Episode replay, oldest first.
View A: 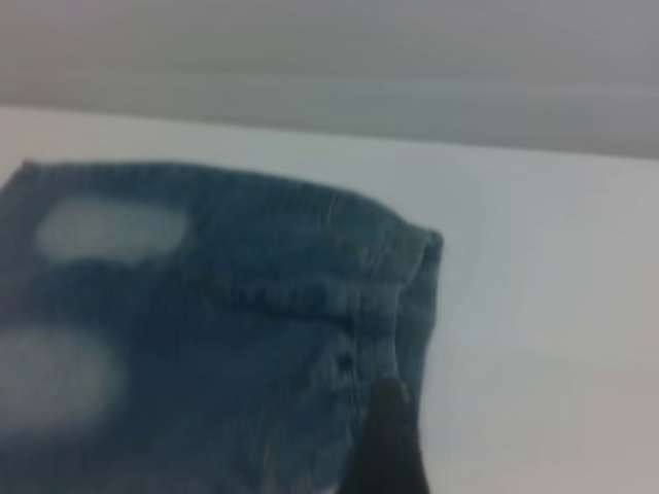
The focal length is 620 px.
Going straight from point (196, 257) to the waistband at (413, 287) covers 8.6 inches.
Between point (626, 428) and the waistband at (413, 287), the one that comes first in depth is point (626, 428).
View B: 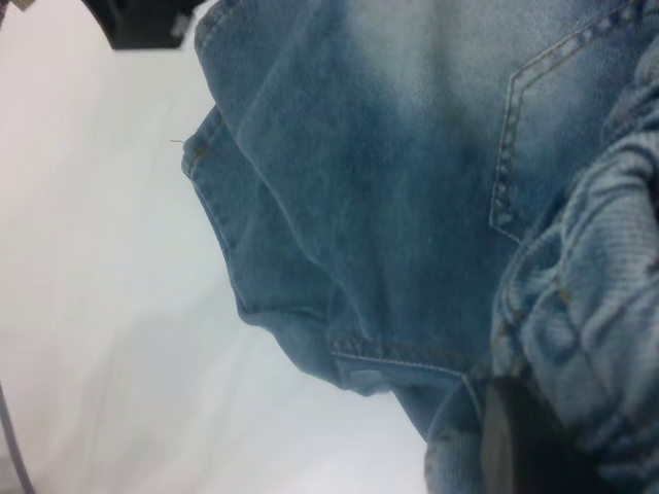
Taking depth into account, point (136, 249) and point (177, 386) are 4.7 inches apart.
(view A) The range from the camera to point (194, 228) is 25.9 inches.
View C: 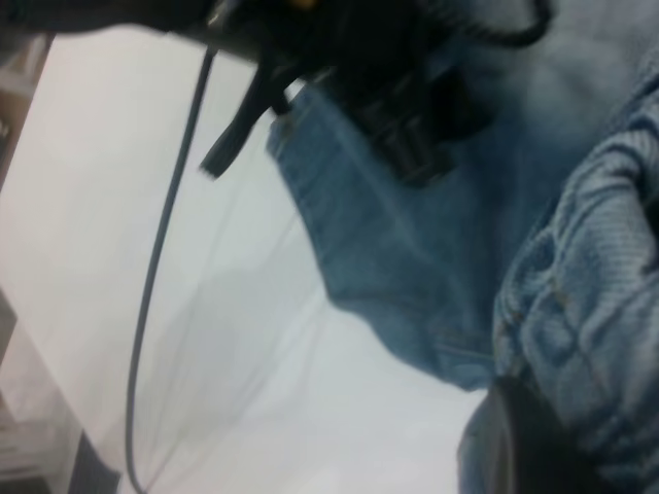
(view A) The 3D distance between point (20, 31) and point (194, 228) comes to 16.7 inches.
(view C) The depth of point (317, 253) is 15.9 inches.
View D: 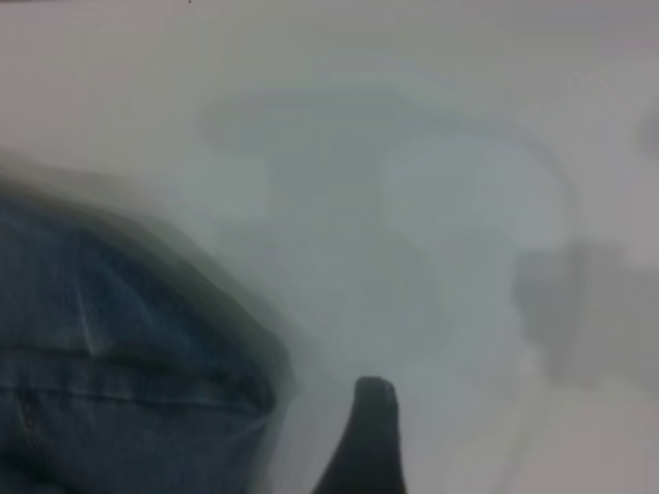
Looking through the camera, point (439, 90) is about 10.8 inches away.
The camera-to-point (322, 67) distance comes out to 11.6 inches.
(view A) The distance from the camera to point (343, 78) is 31.2 inches.
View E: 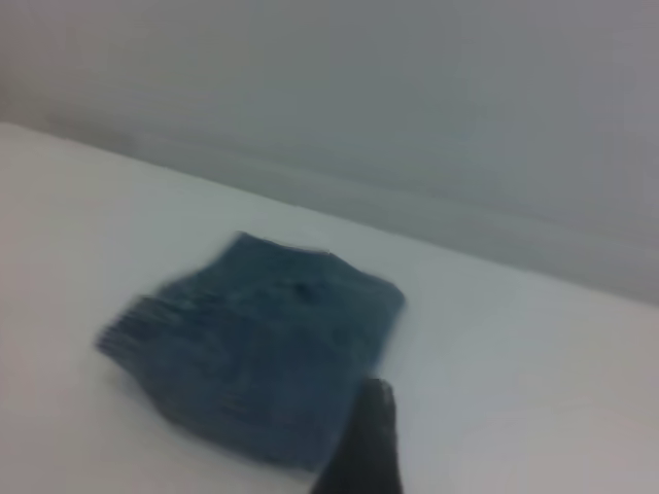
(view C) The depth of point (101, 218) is 24.2 inches.
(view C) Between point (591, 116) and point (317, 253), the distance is 7.1 inches.
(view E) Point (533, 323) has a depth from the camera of 28.6 inches.
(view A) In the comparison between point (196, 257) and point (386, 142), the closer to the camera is point (196, 257).
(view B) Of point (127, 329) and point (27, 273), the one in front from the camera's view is point (127, 329).
